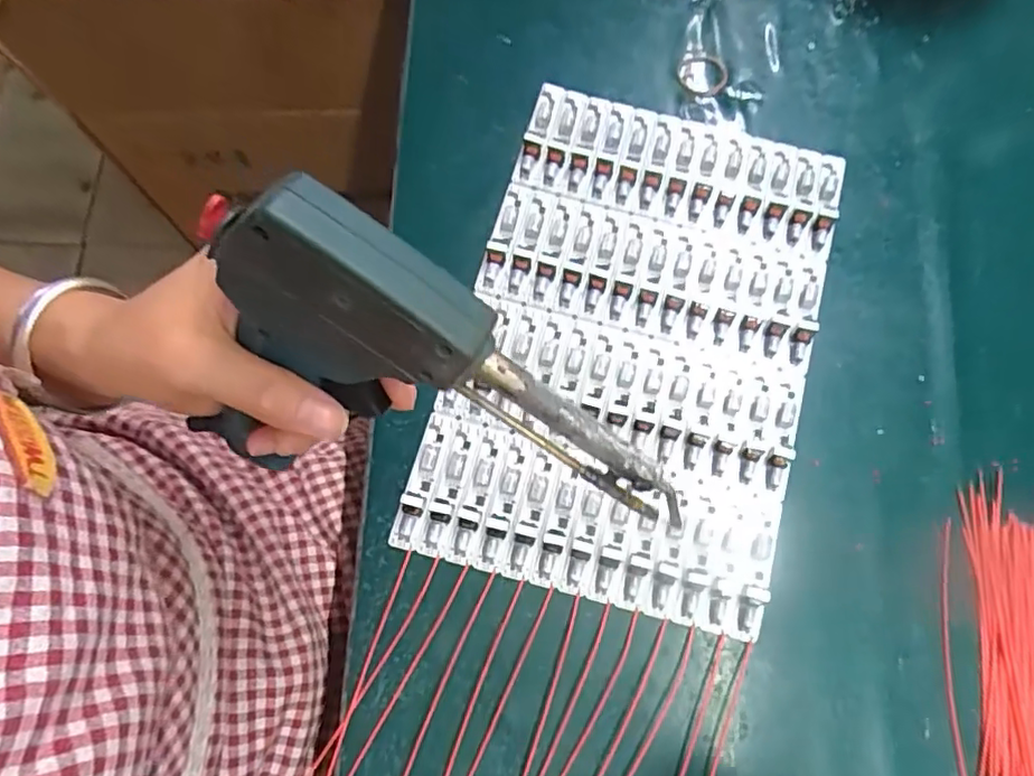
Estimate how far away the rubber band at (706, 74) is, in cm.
40.6
